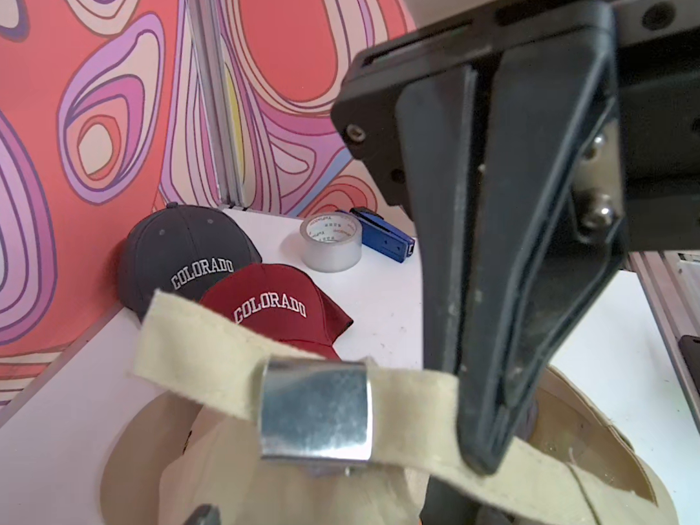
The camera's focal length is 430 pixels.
Is the sign of range_to(the tape roll) minus range_to(the red cap at pixel 269,297) negative or positive?
1: positive 2: negative
1

Should the robot plan a wider path for the silver buckle than for the tape roll?
1: yes 2: no
2

When resizing the outline of the silver buckle to match the tape roll, would a scale factor above 1 be an error?
1: yes 2: no
2

If a depth image from this camera shows near things brighter, would the red cap at pixel 269,297 appear brighter than the silver buckle?
1: yes 2: no
2

